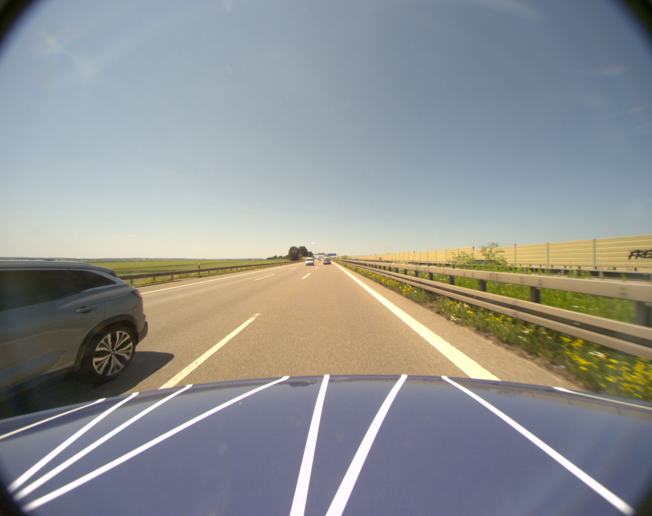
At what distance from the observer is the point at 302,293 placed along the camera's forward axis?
10961 millimetres

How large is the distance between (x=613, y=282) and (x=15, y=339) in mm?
9352

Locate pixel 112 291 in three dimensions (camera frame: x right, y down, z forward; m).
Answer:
(-3.05, 0.43, 3.25)

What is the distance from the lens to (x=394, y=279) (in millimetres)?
10785

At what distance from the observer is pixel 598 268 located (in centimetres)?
2364

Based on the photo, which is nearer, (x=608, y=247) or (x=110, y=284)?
(x=110, y=284)

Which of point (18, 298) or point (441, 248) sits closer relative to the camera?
point (18, 298)

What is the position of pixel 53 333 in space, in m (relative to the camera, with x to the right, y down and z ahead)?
(-2.92, 0.78, 2.44)

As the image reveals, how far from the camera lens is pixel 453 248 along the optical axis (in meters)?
51.4

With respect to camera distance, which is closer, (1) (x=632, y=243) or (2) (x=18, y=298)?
(2) (x=18, y=298)

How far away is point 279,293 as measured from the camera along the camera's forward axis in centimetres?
1120

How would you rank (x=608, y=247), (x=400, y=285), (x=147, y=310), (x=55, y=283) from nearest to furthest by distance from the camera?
(x=55, y=283) → (x=147, y=310) → (x=400, y=285) → (x=608, y=247)

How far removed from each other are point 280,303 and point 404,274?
19.0 ft

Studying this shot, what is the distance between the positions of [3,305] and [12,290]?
0.17 metres

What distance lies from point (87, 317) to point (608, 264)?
32.2 m

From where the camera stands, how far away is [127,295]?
140 inches

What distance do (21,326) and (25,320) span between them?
0.23 feet

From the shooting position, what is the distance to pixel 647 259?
2005cm

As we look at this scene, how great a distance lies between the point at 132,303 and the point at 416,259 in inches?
2567

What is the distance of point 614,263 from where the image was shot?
22355 mm

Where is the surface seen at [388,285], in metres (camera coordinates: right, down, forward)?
(2.89, 1.20, 10.90)

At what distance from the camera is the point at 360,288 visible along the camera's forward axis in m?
12.3

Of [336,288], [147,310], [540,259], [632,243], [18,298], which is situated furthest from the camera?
[540,259]
